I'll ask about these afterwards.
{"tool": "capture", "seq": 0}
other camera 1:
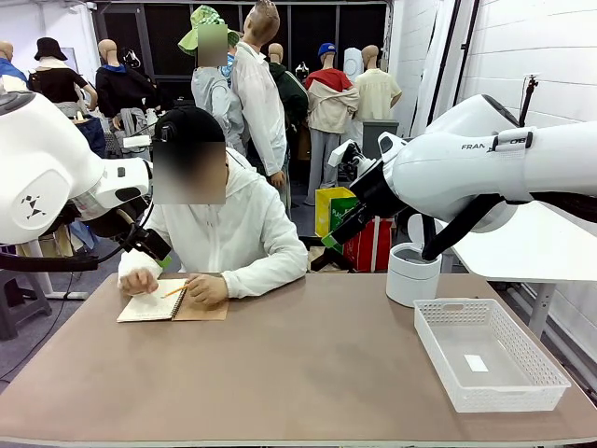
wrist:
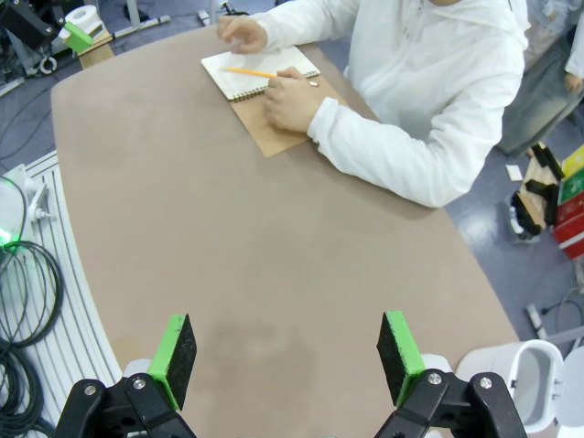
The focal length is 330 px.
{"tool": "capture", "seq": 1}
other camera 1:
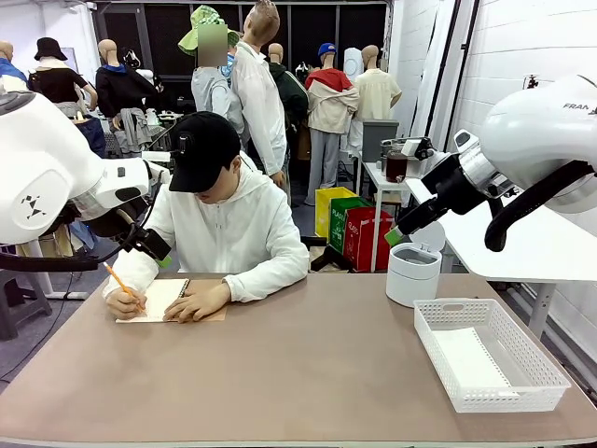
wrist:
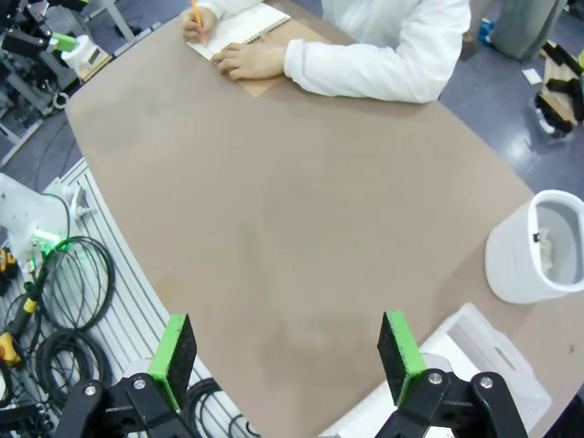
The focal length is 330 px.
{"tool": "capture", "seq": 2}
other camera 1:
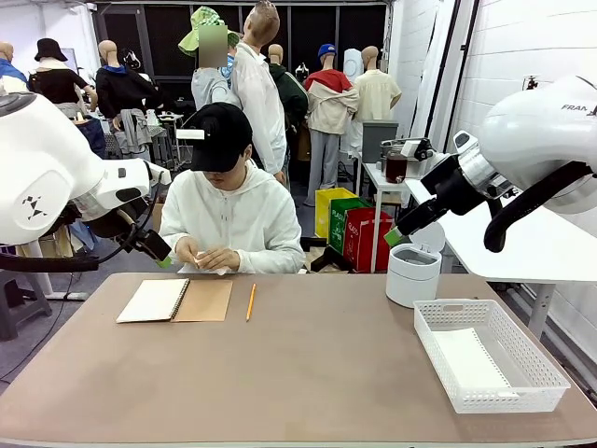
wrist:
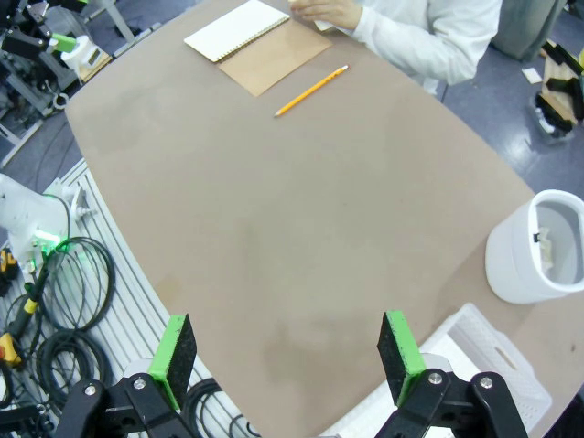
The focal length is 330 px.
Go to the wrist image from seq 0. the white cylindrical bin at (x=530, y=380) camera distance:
15.4 inches
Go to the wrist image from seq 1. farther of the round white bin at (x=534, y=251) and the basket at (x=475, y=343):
the basket
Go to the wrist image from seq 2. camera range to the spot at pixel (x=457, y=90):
63.6 inches
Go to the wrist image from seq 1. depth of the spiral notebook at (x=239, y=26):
26.3 inches
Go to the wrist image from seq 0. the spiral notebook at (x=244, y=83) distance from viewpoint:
24.0 inches
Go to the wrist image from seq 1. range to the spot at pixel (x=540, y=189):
54.5 inches
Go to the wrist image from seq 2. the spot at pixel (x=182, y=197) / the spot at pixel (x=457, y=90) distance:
66.7 inches
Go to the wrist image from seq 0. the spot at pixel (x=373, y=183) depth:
21.6 inches
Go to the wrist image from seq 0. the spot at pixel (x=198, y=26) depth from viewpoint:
77.0 inches
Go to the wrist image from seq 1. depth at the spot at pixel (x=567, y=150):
56.2 inches
